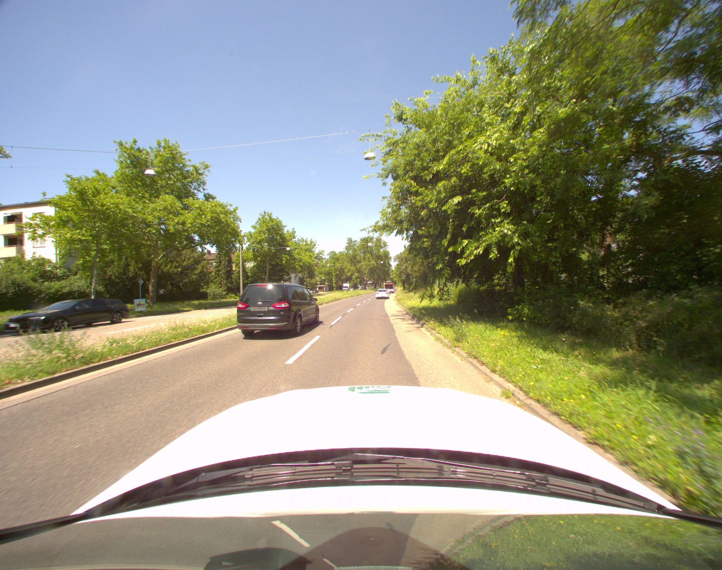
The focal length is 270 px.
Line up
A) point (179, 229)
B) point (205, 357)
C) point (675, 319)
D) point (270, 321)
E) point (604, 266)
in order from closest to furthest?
point (675, 319) < point (205, 357) < point (270, 321) < point (604, 266) < point (179, 229)

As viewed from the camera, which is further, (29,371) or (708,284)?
(708,284)

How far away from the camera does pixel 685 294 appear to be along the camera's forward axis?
5.61 meters

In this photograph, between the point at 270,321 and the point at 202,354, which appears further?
the point at 270,321

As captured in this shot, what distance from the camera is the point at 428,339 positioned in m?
8.03

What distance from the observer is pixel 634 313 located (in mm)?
5684

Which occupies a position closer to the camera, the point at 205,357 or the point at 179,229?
the point at 205,357

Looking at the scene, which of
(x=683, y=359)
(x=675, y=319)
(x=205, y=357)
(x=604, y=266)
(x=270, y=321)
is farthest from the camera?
(x=604, y=266)

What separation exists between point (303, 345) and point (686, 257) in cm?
989

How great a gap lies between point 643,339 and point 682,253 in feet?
12.1

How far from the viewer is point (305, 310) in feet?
31.9

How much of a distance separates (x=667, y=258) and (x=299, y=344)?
932 centimetres

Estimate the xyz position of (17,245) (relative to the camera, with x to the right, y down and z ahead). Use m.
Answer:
(-44.57, -4.83, 34.50)

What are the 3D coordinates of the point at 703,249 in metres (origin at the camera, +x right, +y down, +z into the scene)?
(7.35, -0.73, 5.89)

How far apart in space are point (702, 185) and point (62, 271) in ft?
159

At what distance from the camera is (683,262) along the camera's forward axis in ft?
20.5

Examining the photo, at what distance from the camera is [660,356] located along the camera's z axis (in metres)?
4.65

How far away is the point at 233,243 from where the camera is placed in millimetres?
29523

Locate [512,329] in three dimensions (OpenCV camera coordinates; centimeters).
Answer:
(389, 120, 717)

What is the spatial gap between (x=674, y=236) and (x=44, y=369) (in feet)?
43.2

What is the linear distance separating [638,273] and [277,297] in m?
9.72

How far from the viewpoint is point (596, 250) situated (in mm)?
10299

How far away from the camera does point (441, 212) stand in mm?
7055
